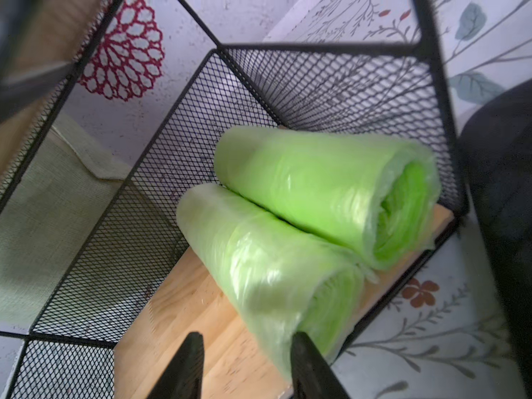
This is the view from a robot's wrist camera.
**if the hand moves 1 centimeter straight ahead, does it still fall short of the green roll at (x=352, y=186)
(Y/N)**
Y

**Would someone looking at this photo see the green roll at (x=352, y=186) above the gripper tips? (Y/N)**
Y

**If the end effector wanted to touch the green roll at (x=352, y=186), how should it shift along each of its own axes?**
1.6 inches right, 2.1 inches up and 0.9 inches forward

